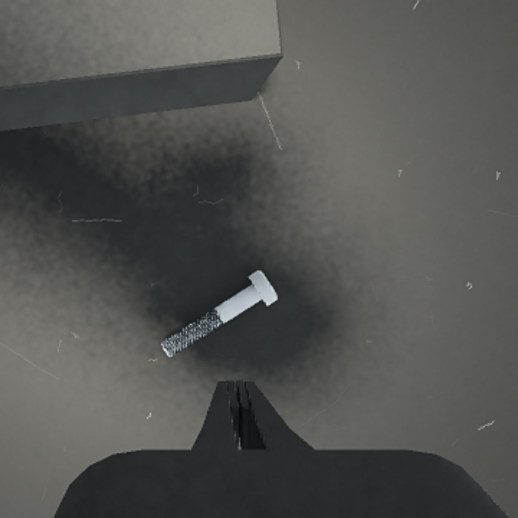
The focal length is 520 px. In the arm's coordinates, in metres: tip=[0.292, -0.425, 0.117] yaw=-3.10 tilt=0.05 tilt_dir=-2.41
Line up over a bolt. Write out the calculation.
Bolt: pixel (223, 312)
Spot straight below the gripper: (216, 327)
Gap right in the image ~ 0.002 m
Gap up in the image ~ 0.009 m
Image right, in the arm's axes = (cos(yaw), sin(yaw)) = (cos(-3.10), sin(-3.10)) = (-0.999, -0.042)
Image up, in the arm's axes = (-sin(yaw), cos(yaw)) = (0.042, -0.999)
Move = gap right * image right + gap up * image up = 0.002 * (-0.999, -0.042) + 0.009 * (0.042, -0.999) = (-0.002, -0.009) m
Target = tip + move = (0.292, -0.425) + (-0.002, -0.009) = (0.290, -0.434) m
Distance to move = sqrt((-0.002)**2 + (-0.009)**2) = 0.009 m
Lined up before the move (within 0.02 m)? 0.009 < 0.02, so yes
